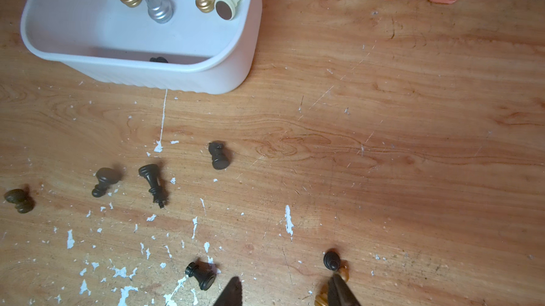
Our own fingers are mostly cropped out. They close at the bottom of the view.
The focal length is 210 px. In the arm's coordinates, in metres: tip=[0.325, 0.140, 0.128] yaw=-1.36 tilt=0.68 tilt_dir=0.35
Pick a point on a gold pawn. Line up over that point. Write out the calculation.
Gold pawn: at (204, 7)
Going straight down, the gripper lands at: (300, 249)
Offset right in the picture ≈ -0.119 m
Offset up in the picture ≈ 0.273 m
Picture right, in the arm's axes = (cos(yaw), sin(yaw)) = (cos(-1.36), sin(-1.36)) = (0.209, -0.978)
Picture up, in the arm's axes = (-sin(yaw), cos(yaw)) = (0.978, 0.209)
Move = offset right · picture right + offset up · picture up = -0.119 · (0.209, -0.978) + 0.273 · (0.978, 0.209) = (0.242, 0.173) m
New position = tip + move = (0.325, 0.140) + (0.242, 0.173) = (0.567, 0.313) m
Length of the move = √(0.242² + 0.173²) = 0.297 m
Already lined up (within 0.02 m)? 0.297 ≥ 0.02, so no
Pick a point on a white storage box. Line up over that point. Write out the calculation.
White storage box: at (80, 29)
Going straight down, the gripper lands at: (300, 249)
Offset right in the picture ≈ -0.278 m
Offset up in the picture ≈ 0.248 m
Picture right, in the arm's axes = (cos(yaw), sin(yaw)) = (cos(-1.36), sin(-1.36)) = (0.209, -0.978)
Picture up, in the arm's axes = (-sin(yaw), cos(yaw)) = (0.978, 0.209)
Move = offset right · picture right + offset up · picture up = -0.278 · (0.209, -0.978) + 0.248 · (0.978, 0.209) = (0.184, 0.324) m
New position = tip + move = (0.325, 0.140) + (0.184, 0.324) = (0.509, 0.464) m
Length of the move = √(0.184² + 0.324²) = 0.373 m
Already lined up (within 0.02 m)? 0.373 ≥ 0.02, so no
